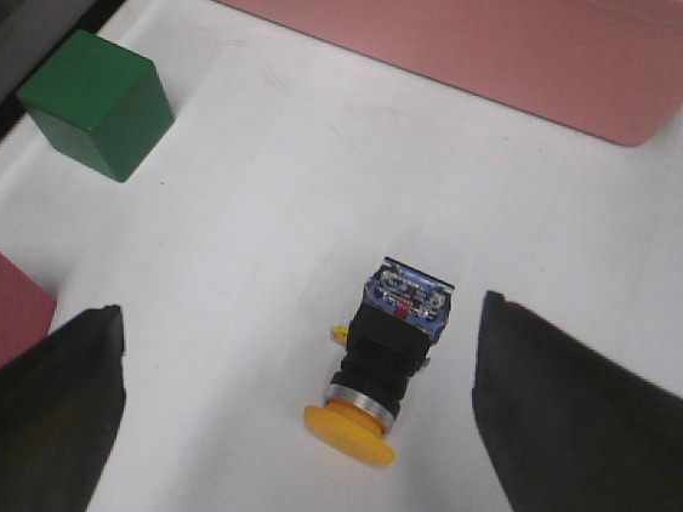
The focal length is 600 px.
[request] Give the pixel coordinates of the button. If it isn't there, say 'null'.
[reply] (386, 360)
